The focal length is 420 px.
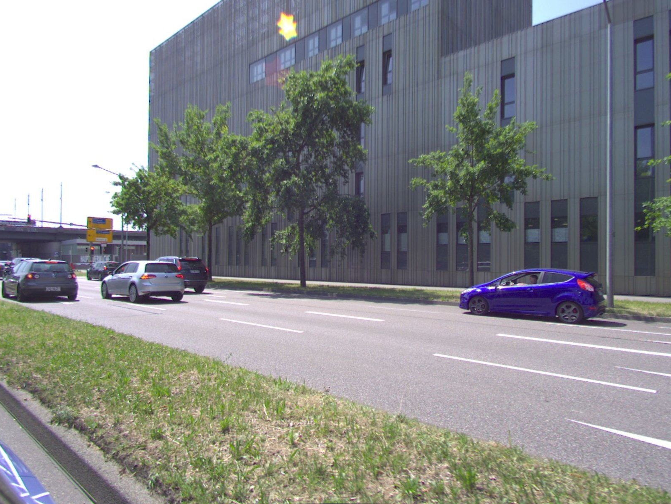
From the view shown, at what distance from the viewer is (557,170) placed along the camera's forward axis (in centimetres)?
2113

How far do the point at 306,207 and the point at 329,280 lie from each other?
9.68 metres

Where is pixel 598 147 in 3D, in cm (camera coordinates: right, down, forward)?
(1262, -486, 2000)

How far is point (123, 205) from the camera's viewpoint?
32.9 meters

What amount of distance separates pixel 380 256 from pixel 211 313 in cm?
1770

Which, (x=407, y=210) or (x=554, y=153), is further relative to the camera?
(x=407, y=210)

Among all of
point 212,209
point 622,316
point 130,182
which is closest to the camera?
point 622,316

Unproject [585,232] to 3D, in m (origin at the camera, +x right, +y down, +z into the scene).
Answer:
(12.32, -0.90, 20.51)

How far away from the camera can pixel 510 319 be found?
12.0 metres

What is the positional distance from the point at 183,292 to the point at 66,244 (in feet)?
237

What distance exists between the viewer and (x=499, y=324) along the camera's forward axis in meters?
10.8

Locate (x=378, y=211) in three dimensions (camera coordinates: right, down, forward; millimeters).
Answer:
(2913, -2692, 28643)

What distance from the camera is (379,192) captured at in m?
28.6

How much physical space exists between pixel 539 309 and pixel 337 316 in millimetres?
5544

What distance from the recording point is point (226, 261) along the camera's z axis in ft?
133

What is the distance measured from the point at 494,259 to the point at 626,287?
12.9 meters

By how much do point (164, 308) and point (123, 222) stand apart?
28844 mm

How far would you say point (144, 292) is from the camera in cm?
1405

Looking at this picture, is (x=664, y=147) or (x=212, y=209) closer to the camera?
(x=664, y=147)

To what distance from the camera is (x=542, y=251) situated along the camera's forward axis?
21.5m

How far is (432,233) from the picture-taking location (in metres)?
25.8

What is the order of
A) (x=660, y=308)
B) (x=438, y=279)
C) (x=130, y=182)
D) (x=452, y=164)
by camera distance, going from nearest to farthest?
(x=660, y=308) < (x=452, y=164) < (x=438, y=279) < (x=130, y=182)

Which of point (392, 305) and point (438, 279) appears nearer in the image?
point (392, 305)
